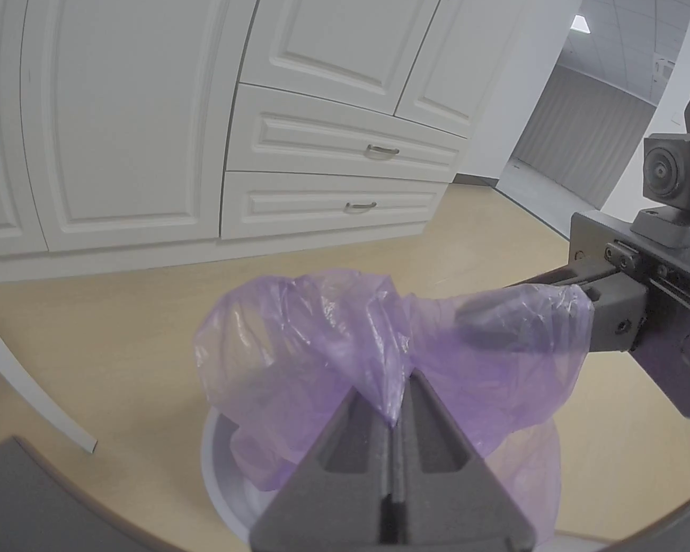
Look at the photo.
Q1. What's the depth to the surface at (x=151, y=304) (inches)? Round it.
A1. 22

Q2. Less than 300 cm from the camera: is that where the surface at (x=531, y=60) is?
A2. yes

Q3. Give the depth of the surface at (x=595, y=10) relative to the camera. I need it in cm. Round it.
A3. 162

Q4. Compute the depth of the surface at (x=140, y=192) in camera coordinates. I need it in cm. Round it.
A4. 48

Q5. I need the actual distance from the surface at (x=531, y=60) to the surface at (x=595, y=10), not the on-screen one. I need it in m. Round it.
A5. 2.79

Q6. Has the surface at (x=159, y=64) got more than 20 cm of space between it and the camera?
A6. yes

